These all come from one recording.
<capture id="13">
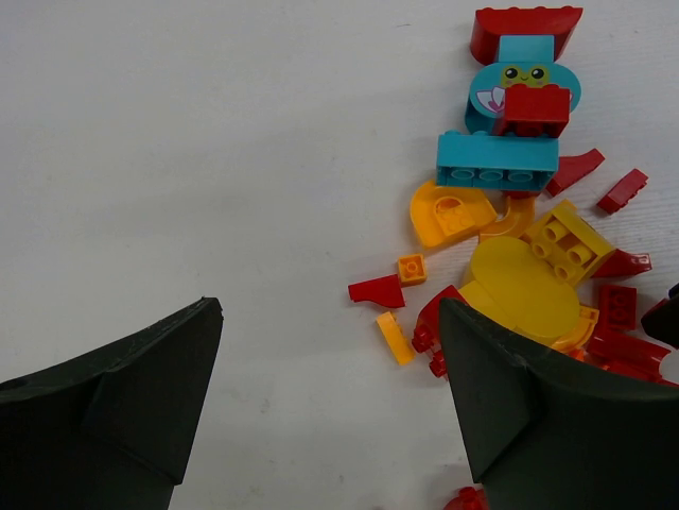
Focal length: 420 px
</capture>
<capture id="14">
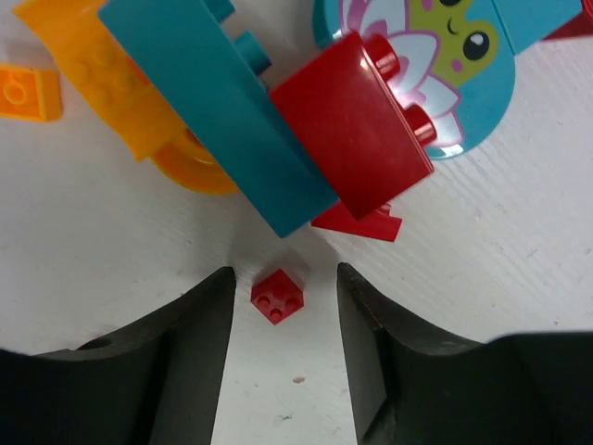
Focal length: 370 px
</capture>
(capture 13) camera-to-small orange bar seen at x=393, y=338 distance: 24.5 cm.
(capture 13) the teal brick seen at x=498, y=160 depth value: 22.2 cm.
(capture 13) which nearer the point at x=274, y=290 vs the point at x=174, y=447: The point at x=174, y=447.
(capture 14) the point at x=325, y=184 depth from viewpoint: 8.9 cm.
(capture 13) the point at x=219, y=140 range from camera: 30.9 cm.
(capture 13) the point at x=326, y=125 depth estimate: 29.7 cm.
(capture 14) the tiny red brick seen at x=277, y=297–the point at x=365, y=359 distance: 6.8 cm.
